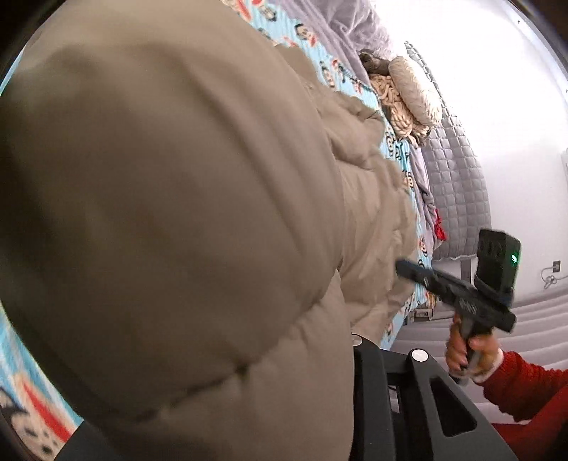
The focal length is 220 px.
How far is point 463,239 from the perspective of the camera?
104.4 centimetres

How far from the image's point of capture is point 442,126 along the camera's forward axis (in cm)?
96.3

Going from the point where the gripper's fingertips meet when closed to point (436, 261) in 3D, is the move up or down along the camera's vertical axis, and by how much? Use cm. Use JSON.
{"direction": "down", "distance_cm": 9.5}

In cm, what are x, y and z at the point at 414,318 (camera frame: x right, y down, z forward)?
(88.1, 51.9, 125.7)

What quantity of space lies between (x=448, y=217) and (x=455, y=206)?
3.18 inches

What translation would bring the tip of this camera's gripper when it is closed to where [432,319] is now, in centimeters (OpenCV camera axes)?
(102.8, 50.2, 108.8)

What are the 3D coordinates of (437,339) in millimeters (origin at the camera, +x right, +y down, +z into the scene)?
(795, 506, 871)

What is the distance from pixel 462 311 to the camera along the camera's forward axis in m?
0.155

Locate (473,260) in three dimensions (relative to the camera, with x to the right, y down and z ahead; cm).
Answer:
(133.2, 12.8, 113.9)

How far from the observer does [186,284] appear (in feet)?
0.163

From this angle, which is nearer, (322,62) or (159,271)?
(159,271)

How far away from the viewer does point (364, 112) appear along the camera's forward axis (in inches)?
11.05

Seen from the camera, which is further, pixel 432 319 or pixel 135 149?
pixel 432 319

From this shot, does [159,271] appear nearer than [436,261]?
Yes

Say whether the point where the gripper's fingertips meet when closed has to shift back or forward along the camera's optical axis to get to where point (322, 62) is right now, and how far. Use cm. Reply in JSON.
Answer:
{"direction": "forward", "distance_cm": 22.1}

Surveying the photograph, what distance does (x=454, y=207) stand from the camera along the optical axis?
1.027 metres

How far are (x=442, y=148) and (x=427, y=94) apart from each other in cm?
49.6

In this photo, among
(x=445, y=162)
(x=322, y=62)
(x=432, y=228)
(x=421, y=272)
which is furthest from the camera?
(x=445, y=162)

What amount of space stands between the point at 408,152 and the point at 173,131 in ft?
3.108

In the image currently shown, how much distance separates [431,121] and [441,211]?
0.572 m

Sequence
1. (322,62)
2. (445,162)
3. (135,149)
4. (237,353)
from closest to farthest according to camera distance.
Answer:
(135,149) < (237,353) < (322,62) < (445,162)

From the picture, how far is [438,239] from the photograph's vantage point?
907mm

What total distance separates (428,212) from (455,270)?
0.732 metres

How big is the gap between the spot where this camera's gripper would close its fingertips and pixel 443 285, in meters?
0.174

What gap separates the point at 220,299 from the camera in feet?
0.187

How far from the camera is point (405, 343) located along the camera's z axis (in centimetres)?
93.7

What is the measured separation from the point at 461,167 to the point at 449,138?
0.195 m
